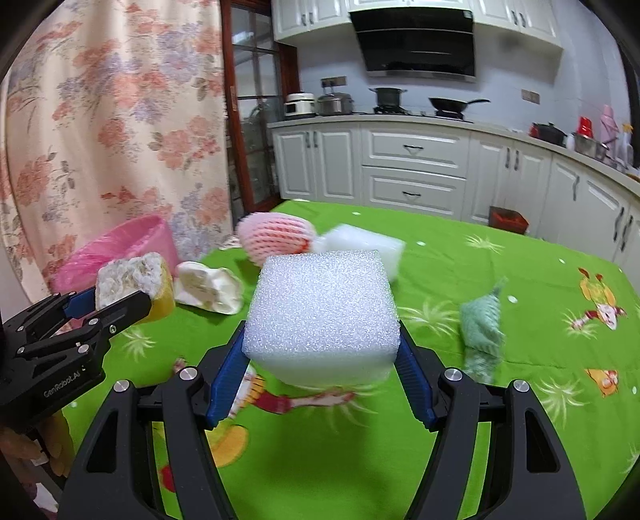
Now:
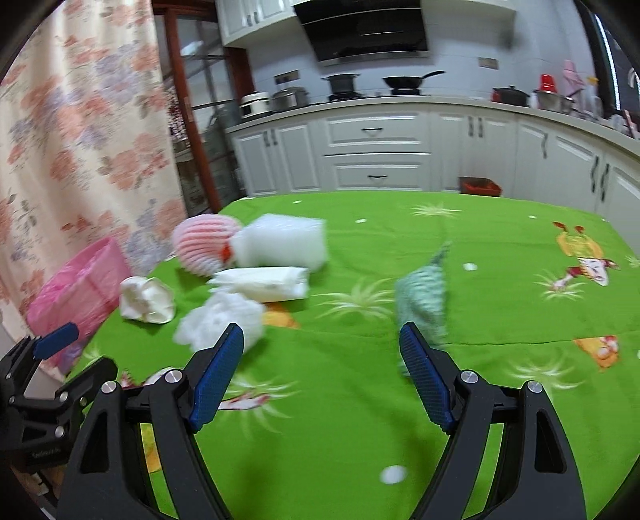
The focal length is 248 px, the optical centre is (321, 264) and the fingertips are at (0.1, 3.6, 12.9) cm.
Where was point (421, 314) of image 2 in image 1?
[488, 333]
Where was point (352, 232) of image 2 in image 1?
[415, 253]
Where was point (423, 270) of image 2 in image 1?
[487, 298]
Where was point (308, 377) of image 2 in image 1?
[391, 379]
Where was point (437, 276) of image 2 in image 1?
[496, 305]
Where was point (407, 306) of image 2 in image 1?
[477, 326]
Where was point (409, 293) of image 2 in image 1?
[479, 316]
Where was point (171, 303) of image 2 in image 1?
[237, 295]
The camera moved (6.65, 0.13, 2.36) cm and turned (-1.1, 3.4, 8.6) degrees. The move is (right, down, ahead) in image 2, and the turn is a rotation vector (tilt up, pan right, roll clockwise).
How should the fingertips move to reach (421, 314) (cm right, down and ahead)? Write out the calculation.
In image 1: (488, 333)
Lens distortion: too large to triangulate
Depth by eye ≈ 14.2 cm
Right of the camera ≈ 6.1 cm
Down from the camera ≈ 3.1 cm
From the fingertips = (right, down, depth) − fingertips = (6.1, 3.1, 14.2) − (0.1, 3.6, 12.9) = (6.0, -0.5, 1.3) cm
Between the fingers? no
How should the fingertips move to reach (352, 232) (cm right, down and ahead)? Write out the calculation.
In image 1: (415, 253)
Lens distortion: too large to triangulate
Depth by eye ≈ 30.7 cm
Right of the camera = (x − centre x) × depth ÷ focal length = (352 − 321) × 30.7 ÷ 248 = 3.8 cm
Down from the camera = (y − centre y) × depth ÷ focal length = (232 − 264) × 30.7 ÷ 248 = -4.0 cm
From the fingertips = (right, down, depth) − fingertips = (3.8, -4.0, 30.7) − (0.1, 3.6, 12.9) = (3.7, -7.6, 17.8) cm
Between the fingers? no
